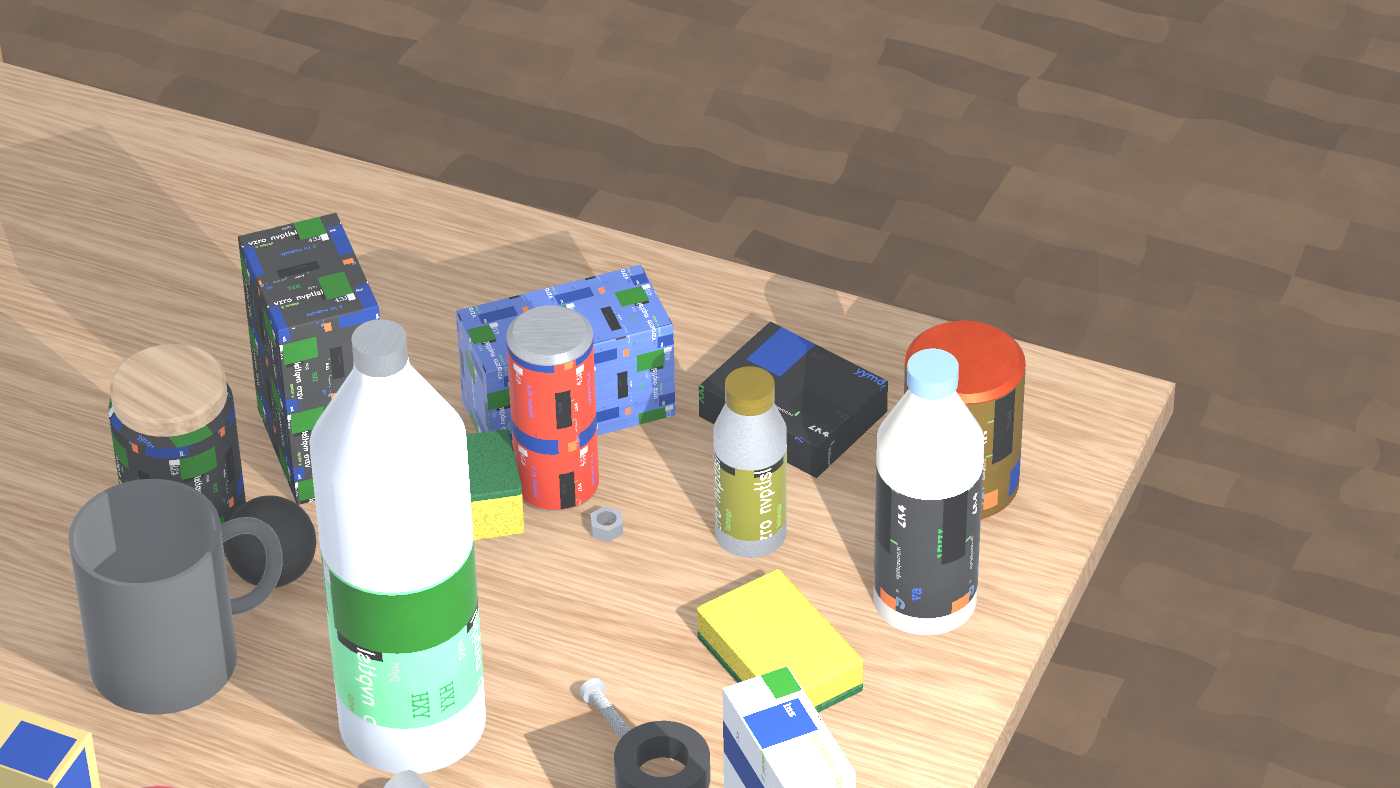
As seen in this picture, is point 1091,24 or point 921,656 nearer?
point 921,656

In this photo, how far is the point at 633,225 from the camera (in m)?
4.23

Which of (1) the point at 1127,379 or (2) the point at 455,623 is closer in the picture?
(2) the point at 455,623

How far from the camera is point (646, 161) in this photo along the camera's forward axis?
4299mm

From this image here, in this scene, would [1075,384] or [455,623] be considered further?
[1075,384]

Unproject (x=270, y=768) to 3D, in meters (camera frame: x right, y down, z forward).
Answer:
(-0.254, 0.222, 2.521)

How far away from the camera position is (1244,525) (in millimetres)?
3915

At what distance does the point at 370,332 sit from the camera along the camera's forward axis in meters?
2.34

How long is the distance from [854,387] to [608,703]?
0.30m

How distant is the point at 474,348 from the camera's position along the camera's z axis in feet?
8.75

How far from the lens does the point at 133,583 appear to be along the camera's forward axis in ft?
8.13

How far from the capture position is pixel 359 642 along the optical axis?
96.31 inches

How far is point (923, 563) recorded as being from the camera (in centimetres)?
254.9

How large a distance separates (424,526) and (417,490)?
0.03 meters

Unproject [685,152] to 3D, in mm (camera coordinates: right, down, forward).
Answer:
(-15, -244, 4309)

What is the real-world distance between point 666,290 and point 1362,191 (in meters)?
1.59

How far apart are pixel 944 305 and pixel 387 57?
685mm
